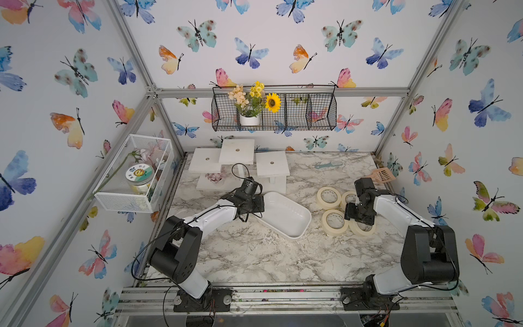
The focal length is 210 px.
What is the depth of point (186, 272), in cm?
46.6
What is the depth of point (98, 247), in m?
0.680
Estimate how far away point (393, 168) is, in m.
1.125
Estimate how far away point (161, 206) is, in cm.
105.6
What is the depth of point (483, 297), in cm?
64.0
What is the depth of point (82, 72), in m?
0.635
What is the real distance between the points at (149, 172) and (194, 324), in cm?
55.3
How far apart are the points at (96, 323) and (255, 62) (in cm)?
109.3
